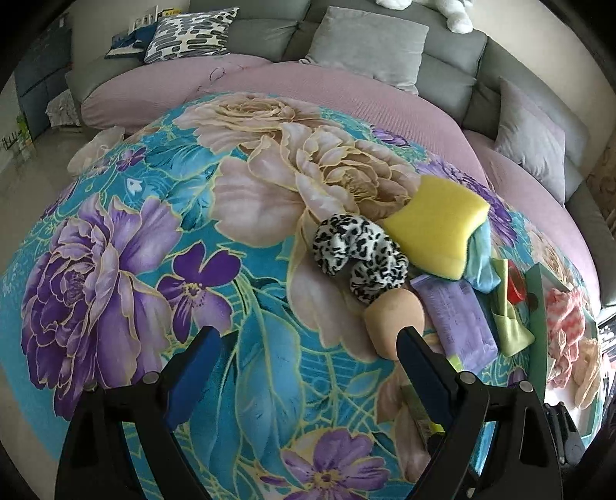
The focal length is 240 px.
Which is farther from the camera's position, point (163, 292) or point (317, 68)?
point (317, 68)

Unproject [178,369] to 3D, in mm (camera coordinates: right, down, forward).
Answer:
(-49, 40, 74)

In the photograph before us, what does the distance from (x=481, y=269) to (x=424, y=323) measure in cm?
7.5

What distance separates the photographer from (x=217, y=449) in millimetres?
102

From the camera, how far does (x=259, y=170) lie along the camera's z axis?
0.218m

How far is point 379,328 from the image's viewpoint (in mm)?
143

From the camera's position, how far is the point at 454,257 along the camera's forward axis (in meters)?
0.158

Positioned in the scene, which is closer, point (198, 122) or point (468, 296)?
point (468, 296)

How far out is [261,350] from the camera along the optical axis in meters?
0.141

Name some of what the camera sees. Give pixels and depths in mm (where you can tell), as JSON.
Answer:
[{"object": "grey sofa", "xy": [454, 73]}, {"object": "peach puff", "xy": [393, 319], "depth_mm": 143}, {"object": "floral blanket", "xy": [216, 231], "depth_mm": 179}]

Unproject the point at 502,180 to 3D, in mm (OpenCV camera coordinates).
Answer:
(495, -215, 419)

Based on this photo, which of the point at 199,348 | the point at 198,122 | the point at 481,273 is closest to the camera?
the point at 199,348

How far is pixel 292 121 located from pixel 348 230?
0.234 metres

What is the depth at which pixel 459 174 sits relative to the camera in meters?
0.319

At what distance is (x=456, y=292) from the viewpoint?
17.2 centimetres

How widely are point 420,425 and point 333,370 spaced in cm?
7.7

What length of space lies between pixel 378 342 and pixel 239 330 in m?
0.091

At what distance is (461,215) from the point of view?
16.6 centimetres
